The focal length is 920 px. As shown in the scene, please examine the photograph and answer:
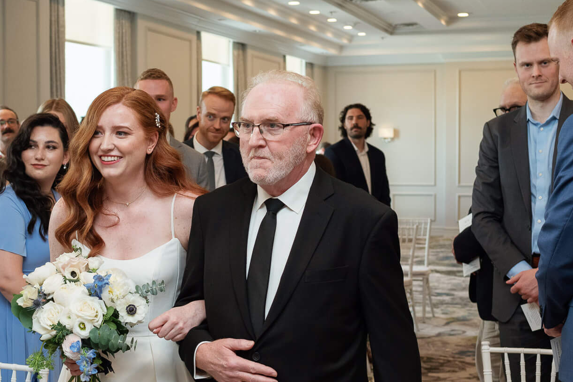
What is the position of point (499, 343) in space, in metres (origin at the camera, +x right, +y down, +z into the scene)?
(1.06, 0.77, 4.73)

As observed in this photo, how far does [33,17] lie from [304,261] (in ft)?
27.5

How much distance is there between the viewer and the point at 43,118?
3.73 meters

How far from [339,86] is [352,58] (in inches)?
28.7

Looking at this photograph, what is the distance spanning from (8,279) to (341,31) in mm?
15157

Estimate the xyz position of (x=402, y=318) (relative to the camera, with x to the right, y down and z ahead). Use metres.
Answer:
(0.27, 0.31, 2.23)

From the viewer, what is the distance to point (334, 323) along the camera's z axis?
7.26 feet

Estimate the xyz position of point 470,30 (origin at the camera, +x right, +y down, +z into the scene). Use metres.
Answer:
(3.49, -3.07, 18.11)

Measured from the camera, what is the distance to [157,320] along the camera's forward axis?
7.74 ft

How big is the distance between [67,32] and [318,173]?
30.5 ft

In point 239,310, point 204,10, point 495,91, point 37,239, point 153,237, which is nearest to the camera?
point 239,310

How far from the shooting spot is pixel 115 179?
2662 mm

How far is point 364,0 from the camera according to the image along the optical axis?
568 inches

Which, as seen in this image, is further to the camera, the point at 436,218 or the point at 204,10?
the point at 436,218

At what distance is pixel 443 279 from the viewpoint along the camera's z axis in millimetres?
13044

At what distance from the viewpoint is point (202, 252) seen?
2.41 meters

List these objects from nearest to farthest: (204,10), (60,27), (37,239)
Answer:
(37,239), (60,27), (204,10)

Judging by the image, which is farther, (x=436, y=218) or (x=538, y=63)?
(x=436, y=218)

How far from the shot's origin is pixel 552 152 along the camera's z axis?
12.8ft

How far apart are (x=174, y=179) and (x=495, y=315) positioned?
200 centimetres

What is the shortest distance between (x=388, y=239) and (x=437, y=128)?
18.6m

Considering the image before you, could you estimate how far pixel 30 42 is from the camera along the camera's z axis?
9.83m

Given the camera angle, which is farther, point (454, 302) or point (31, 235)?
point (454, 302)
